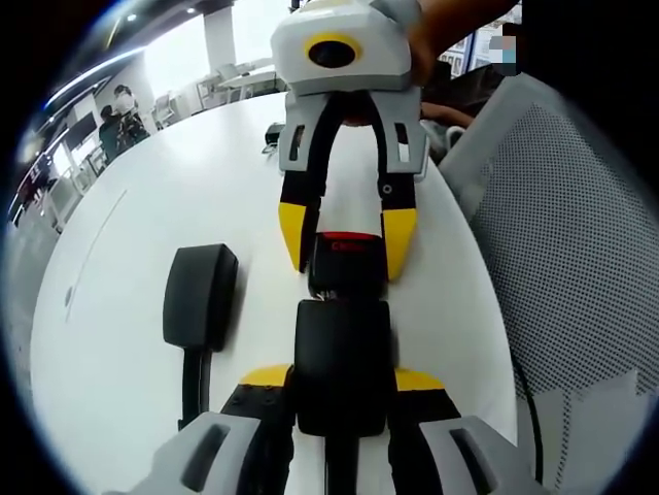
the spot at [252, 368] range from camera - 0.12 meters.
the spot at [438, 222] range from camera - 0.19 meters.
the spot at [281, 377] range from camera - 0.09 meters.
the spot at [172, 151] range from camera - 0.32 meters.
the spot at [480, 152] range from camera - 0.20 meters.
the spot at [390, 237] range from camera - 0.13 meters.
